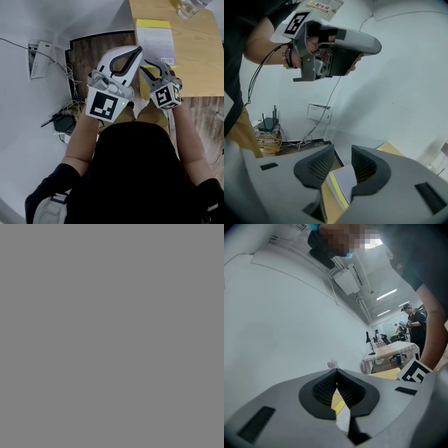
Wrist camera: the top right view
Looking at the point at (330, 141) and the point at (335, 62), the one further back is the point at (330, 141).
As far as I can tell, the point at (293, 129) is 0.83 metres from the camera.
Between the point at (398, 115) and the point at (302, 96), the one lying at greater depth is the point at (302, 96).
In the depth comparison of the point at (288, 128) and the point at (370, 84), the closer one is the point at (370, 84).
